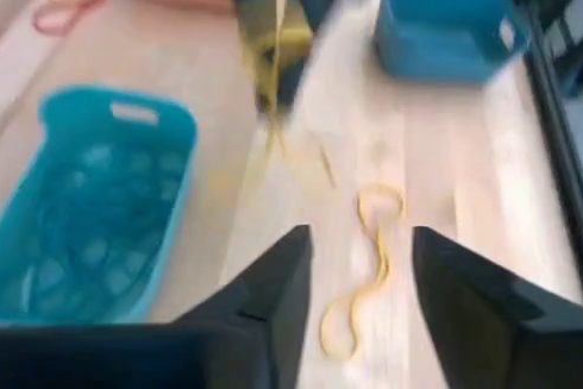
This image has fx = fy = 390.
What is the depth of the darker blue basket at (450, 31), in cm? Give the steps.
Actual size ≈ 16.4 cm
Edges: (377, 25), (529, 36)
Apparent size = √((529 - 377)² + (36 - 25)²) = 152 px
Depth = focal length · actual size / apparent size = 390 · 16.4 / 152 = 42.1 cm
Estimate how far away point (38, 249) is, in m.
0.250
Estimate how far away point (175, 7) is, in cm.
40.2
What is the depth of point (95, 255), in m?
0.259
